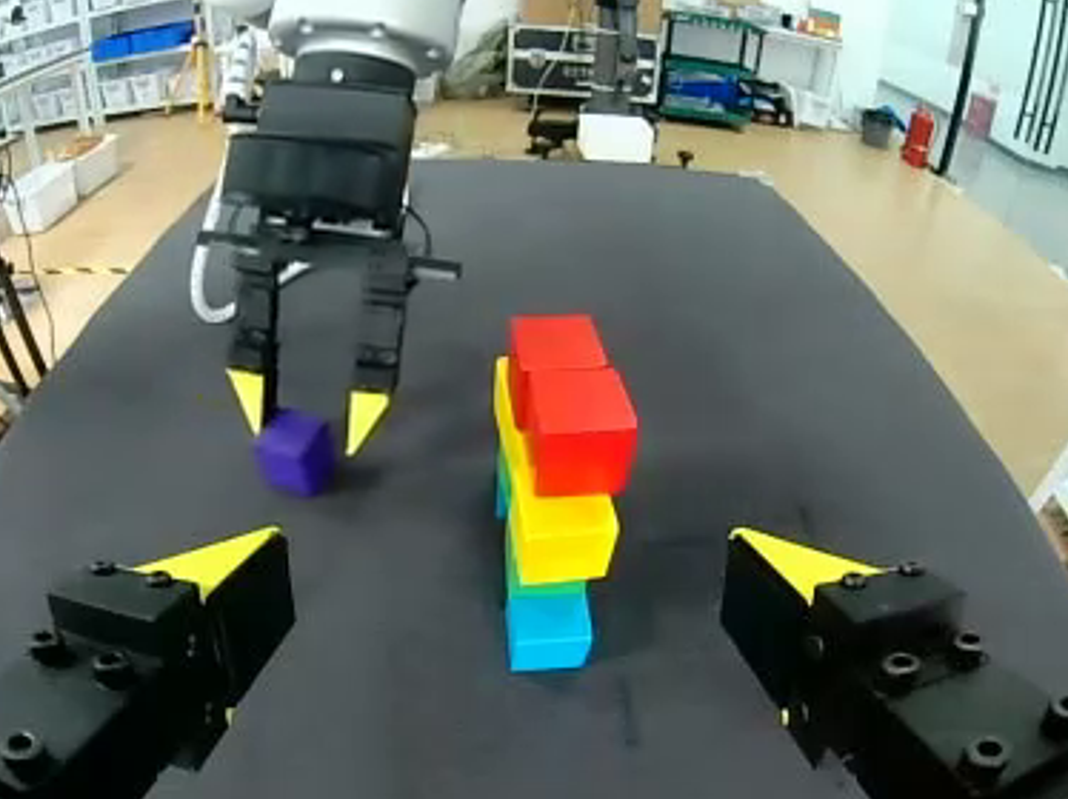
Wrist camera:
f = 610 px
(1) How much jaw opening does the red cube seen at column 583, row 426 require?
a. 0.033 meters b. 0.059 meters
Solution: a
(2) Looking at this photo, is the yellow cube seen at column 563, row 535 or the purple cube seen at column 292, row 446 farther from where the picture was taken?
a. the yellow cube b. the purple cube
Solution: b
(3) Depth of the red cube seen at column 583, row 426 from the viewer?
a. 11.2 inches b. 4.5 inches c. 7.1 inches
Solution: c
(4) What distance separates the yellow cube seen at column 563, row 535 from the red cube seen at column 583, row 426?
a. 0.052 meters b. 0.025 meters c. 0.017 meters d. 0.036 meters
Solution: d
